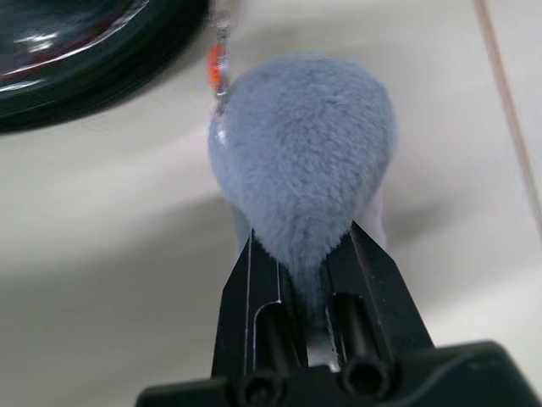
1. Please identify which of the surface at x=169, y=111 and the small grey fluffy pouch at x=305, y=144 is nearest the camera.
small grey fluffy pouch at x=305, y=144
2. How much more depth does the surface at x=483, y=106 have than the surface at x=257, y=75 (metres)? No need to be exact.
0.08
3. how far away is the small grey fluffy pouch at x=305, y=144 from the surface at x=257, y=75
Give it in metres. No need to be exact.
0.03
4. What is the depth value of the surface at x=354, y=29 (metres)? No need to be exact.
0.14
5. What distance is the surface at x=265, y=167 from the camera at (metres)? No need to be exact.
0.07
6. Who is nearer to the camera, the surface at x=136, y=146 or the surface at x=338, y=272?
surface at x=338, y=272
